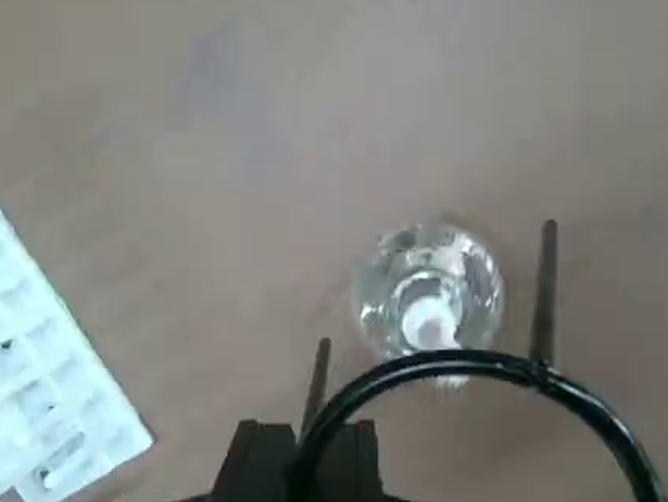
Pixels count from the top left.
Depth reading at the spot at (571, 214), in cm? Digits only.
33.5
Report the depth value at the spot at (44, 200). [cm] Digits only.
37.7
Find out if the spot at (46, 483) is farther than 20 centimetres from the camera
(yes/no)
yes
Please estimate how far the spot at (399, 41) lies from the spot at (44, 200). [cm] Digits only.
23.4
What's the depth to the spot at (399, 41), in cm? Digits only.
33.4
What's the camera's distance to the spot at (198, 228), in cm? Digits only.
36.6
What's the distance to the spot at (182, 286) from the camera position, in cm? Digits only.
37.3
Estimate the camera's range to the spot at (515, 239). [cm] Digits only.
34.1
